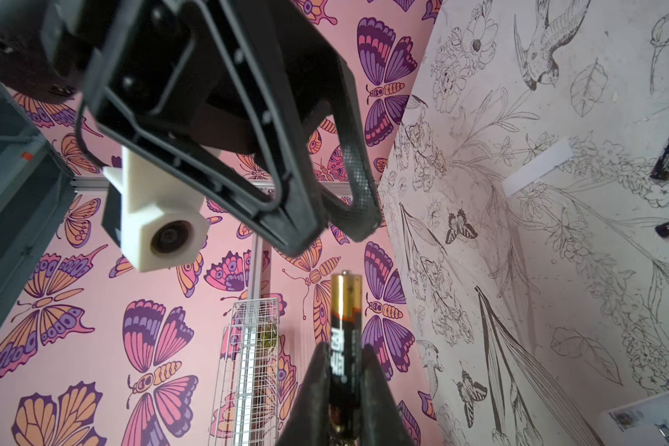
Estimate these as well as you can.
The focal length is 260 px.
<question>Guess how far the white strip @ (558, 154) is from the lens. [cm] Answer in a sentence.</question>
<answer>The white strip @ (558, 154) sits about 28.8 centimetres away.</answer>
<question>How far the fingers are from the battery @ (346, 284)? [cm] Tell me briefly.</question>
<answer>3.7 centimetres from the fingertips.</answer>
<question>To aim at the white strip @ (558, 154), where should the TCP go, across and up or down? [cm] Answer in a sentence.</question>
<answer>Translate 23.9 centimetres right and 1.3 centimetres up.</answer>
